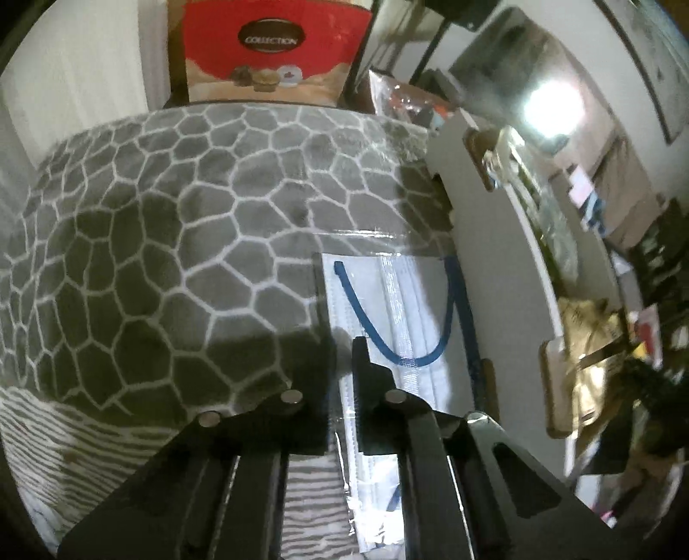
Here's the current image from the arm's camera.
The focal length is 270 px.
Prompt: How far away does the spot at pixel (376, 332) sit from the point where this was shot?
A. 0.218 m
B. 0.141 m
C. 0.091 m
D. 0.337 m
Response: B. 0.141 m

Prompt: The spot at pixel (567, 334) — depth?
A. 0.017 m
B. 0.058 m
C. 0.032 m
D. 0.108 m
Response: D. 0.108 m

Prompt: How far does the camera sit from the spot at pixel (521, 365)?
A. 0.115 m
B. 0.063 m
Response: A. 0.115 m

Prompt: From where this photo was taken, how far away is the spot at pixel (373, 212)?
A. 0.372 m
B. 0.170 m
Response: B. 0.170 m

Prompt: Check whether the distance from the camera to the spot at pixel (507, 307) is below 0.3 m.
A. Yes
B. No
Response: A. Yes

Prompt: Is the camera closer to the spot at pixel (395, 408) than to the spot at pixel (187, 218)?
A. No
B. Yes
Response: B. Yes

